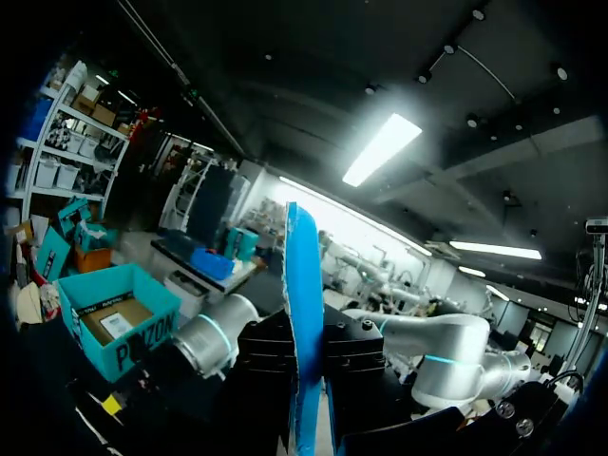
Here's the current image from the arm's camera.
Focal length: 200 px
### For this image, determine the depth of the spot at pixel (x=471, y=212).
11.2 feet.

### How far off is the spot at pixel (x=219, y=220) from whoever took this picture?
5.5 feet.

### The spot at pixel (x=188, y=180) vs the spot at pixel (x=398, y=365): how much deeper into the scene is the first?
5.8 feet.

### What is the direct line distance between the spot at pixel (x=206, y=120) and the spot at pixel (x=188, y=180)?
4.9 feet.

